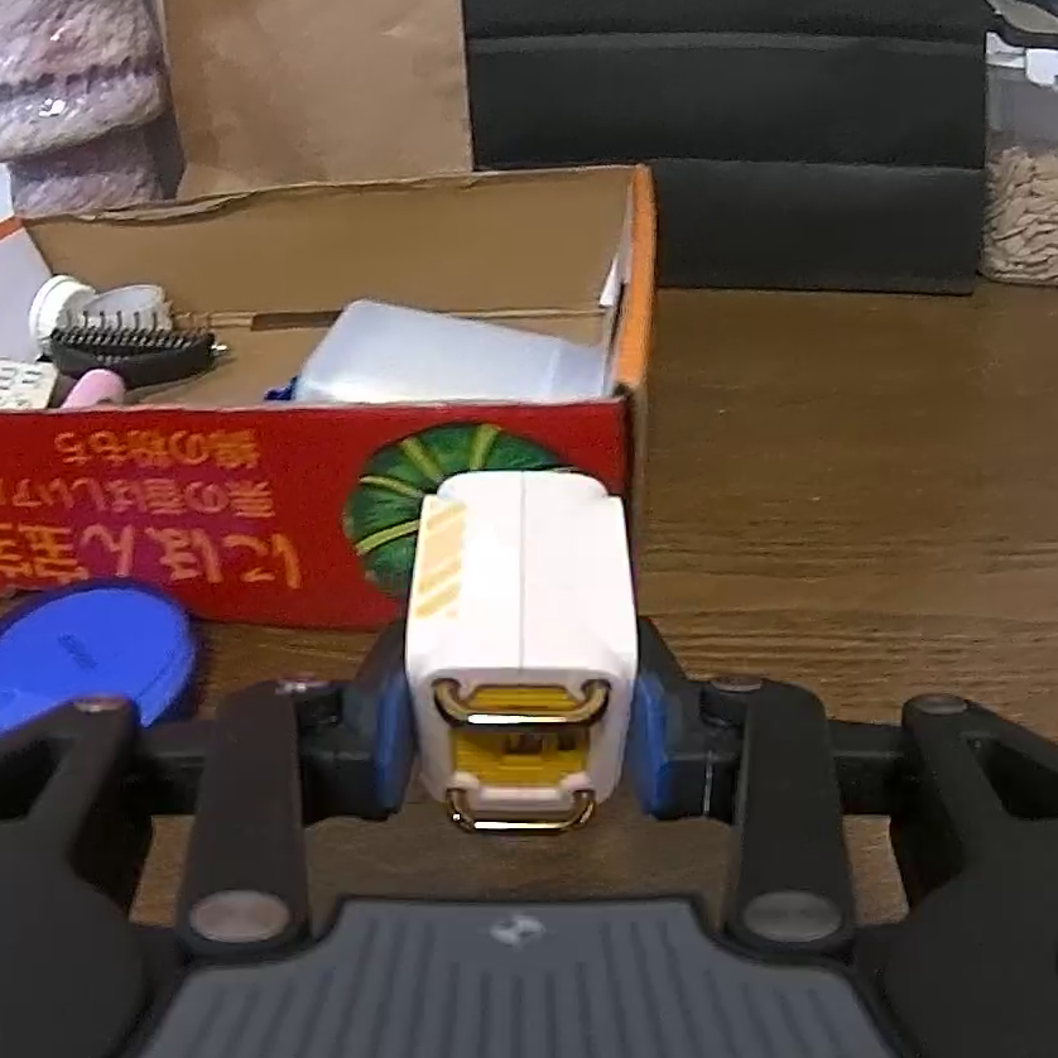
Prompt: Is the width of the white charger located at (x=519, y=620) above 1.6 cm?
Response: Yes

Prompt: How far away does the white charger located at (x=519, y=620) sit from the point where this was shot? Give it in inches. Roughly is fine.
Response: Around 5 in

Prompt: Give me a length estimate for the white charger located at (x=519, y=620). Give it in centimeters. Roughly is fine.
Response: Around 5 cm

